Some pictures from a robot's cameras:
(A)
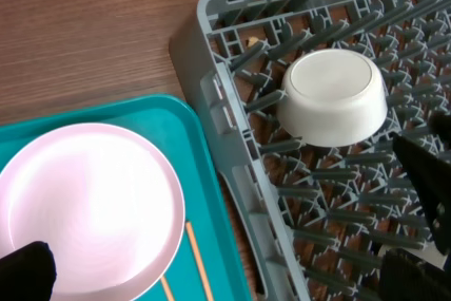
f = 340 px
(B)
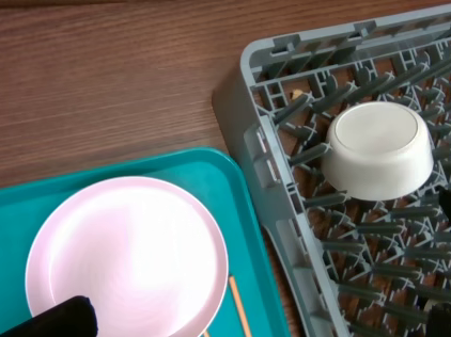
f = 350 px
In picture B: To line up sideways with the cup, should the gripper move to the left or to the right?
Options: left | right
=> right
